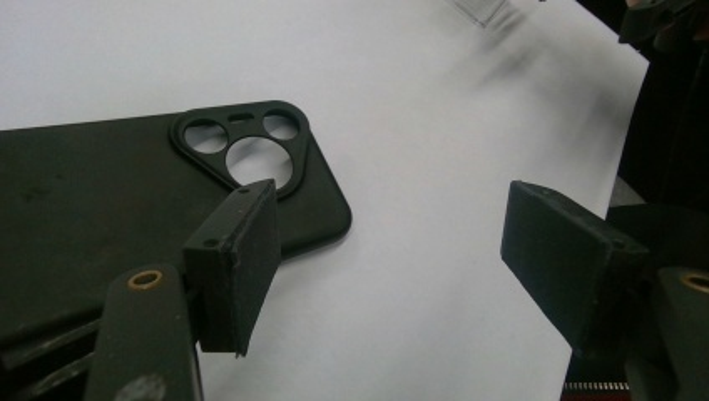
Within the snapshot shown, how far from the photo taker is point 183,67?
0.605ft

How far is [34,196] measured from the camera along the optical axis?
0.399ft

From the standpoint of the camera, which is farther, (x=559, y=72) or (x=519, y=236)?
(x=559, y=72)

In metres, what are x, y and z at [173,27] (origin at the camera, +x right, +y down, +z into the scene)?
(-0.098, -0.094, 0.195)

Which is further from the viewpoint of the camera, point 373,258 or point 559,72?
point 559,72

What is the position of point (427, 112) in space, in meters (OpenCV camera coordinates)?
(0.048, -0.059, 0.241)

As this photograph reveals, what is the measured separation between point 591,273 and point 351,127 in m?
0.155

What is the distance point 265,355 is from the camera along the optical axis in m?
0.135

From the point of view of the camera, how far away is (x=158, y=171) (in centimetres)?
14.2

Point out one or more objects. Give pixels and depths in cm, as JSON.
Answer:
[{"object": "black phone case", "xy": [126, 182], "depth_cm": 13.5}]

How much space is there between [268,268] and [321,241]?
6.6 cm

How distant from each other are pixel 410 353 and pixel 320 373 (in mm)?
42

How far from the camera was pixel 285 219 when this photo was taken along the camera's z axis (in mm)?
154

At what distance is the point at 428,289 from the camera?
0.176 m

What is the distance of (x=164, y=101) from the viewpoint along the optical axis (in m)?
0.171

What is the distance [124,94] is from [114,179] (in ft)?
0.176

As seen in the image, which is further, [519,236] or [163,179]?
[163,179]

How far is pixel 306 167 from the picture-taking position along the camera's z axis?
0.171 metres
